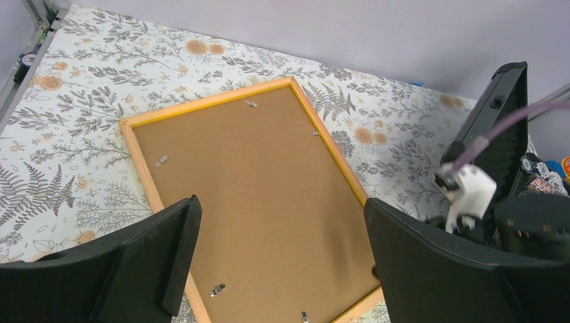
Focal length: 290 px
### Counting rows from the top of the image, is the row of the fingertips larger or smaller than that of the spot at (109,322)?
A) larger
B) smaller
B)

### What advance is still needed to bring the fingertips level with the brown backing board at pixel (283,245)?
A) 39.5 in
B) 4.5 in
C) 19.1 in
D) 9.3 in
B)

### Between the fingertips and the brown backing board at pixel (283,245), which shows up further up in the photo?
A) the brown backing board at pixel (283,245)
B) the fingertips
B)

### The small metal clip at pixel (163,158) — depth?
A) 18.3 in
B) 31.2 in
A)

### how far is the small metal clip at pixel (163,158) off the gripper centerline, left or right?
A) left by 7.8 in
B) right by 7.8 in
A)

